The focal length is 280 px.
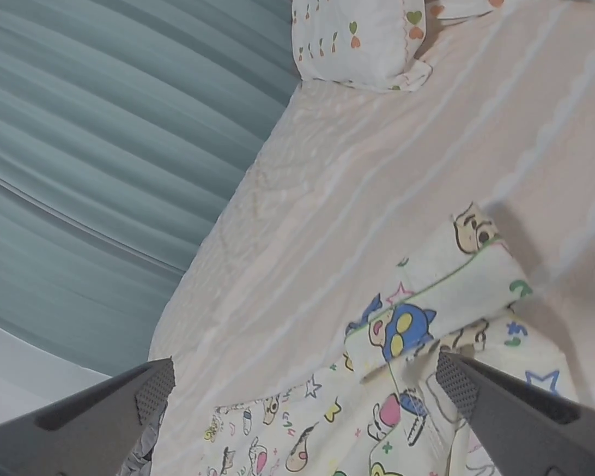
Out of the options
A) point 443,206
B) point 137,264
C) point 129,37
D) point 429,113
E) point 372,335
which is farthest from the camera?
point 137,264

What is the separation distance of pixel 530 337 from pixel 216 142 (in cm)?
143.6

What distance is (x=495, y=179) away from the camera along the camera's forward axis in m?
0.204

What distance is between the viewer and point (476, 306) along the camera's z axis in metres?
0.140

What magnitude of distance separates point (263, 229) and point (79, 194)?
1374mm

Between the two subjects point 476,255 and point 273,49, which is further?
point 273,49

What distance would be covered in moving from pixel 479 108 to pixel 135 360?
2704mm

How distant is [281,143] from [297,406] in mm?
707

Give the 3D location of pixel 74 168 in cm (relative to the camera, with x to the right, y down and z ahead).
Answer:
(-121.2, -36.0, 125.2)

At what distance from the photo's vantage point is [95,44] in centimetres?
96.7

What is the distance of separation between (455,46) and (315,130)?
0.341 metres

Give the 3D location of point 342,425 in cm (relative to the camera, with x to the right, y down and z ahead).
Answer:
(3.6, 15.1, 20.4)

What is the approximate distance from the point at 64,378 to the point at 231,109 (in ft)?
8.807

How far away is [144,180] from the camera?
137.2 centimetres

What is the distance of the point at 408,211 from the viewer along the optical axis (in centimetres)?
26.0

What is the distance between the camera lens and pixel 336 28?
0.445 metres

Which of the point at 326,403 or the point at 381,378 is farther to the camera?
the point at 326,403

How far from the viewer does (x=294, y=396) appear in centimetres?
27.6

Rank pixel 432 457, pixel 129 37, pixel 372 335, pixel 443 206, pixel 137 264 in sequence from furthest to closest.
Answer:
pixel 137 264, pixel 129 37, pixel 443 206, pixel 372 335, pixel 432 457

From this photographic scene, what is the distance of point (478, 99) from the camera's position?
247mm

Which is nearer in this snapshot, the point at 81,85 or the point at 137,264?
the point at 81,85

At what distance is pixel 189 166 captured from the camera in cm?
138.1

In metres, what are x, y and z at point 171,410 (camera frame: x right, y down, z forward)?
(-0.353, 0.487, 0.686)
